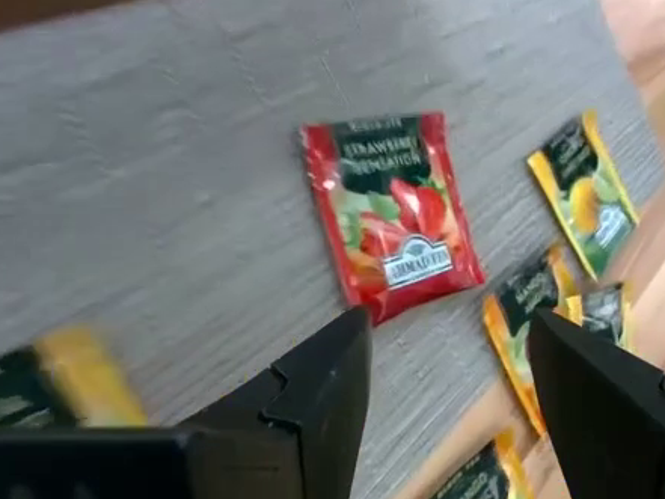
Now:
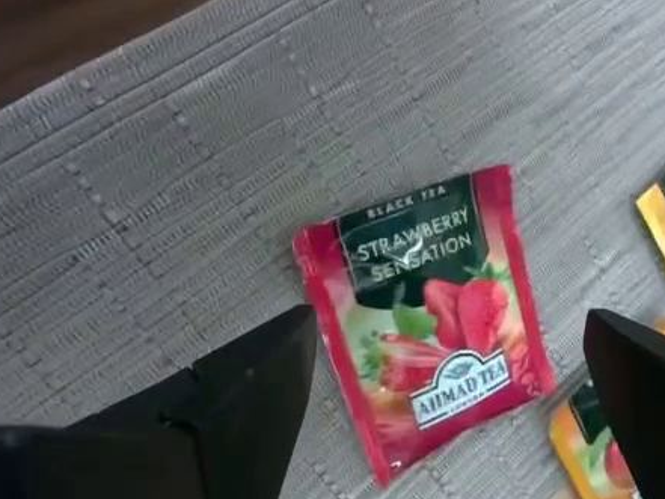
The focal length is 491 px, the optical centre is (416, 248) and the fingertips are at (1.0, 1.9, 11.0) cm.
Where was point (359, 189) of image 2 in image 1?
[344, 110]
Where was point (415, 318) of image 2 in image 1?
[384, 205]
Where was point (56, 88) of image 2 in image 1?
[151, 1]
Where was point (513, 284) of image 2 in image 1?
[449, 197]
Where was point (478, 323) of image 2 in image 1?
[427, 218]
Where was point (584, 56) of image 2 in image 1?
[485, 61]
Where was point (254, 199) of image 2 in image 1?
[274, 103]
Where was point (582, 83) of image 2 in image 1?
[485, 77]
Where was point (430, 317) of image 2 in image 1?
[395, 206]
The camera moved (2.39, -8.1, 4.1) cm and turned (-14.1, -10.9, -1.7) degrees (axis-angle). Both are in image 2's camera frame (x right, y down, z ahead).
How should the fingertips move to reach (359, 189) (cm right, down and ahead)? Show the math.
Same point in image 1: (344, 110)
Lens distortion: small
Corrected for the turn = (344, 110) rotated by (14.1, 10.9, 1.7) degrees = (442, -32)
Shift in y = -32 - 189 = -221 px
Pixels from centre = -32 - 248 = -280 px
Depth = (focal length * move down - pixels from centre * move ahead) / shift = (491 * (-8.1) - (-280) * 4.1) / (-221) = (-3977.1 - (-1148)) / (-221) = -2829.1 / (-221) = 12.8 cm
Right of the camera = (x - centre x) * depth / focal length = (359 - 416) * 12.8 / 491 = -1.5 cm
Down from the camera = (y - centre y) * depth / focal length = (189 - 248) * 12.8 / 491 = -1.5 cm
Offset = (right, down, depth) - fingertips = (-1.5, -1.5, 12.8) - (1.0, 1.9, 11.0) = (-2.5, -3.4, 1.8) cm
Is that point where the fingertips would close? no
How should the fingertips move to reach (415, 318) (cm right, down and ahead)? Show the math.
Same point in image 1: (384, 205)
Lens distortion: small
Corrected for the turn = (384, 205) rotated by (14.1, 10.9, 1.7) degrees = (482, 77)
Shift in y = 77 - 318 = -241 px
Pixels from centre = 77 - 248 = -171 px
Depth = (focal length * move down - pixels from centre * move ahead) / shift = (491 * (-8.1) - (-171) * 4.1) / (-241) = (-3977.1 - (-701.1)) / (-241) = -3276 / (-241) = 13.6 cm
Right of the camera = (x - centre x) * depth / focal length = (415 - 416) * 13.6 / 491 = 0.0 cm
Down from the camera = (y - centre y) * depth / focal length = (318 - 248) * 13.6 / 491 = 1.9 cm
Offset = (right, down, depth) - fingertips = (0.0, 1.9, 13.6) - (1.0, 1.9, 11.0) = (-1.0, 0.0, 2.6) cm
Is that point where the fingertips would close? no
